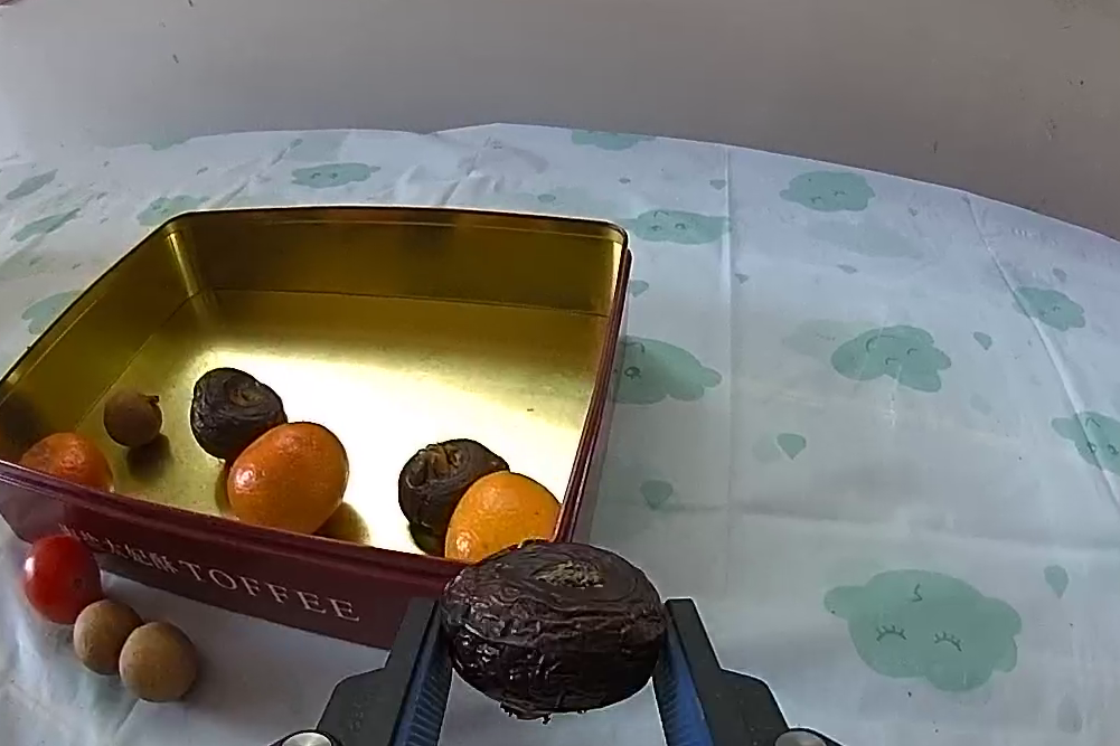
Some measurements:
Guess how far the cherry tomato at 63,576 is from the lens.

roughly 7.2 inches

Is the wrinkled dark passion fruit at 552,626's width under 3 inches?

yep

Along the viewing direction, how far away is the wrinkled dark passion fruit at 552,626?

roughly 4.0 inches

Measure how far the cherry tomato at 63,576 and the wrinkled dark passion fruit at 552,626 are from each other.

roughly 7.1 inches

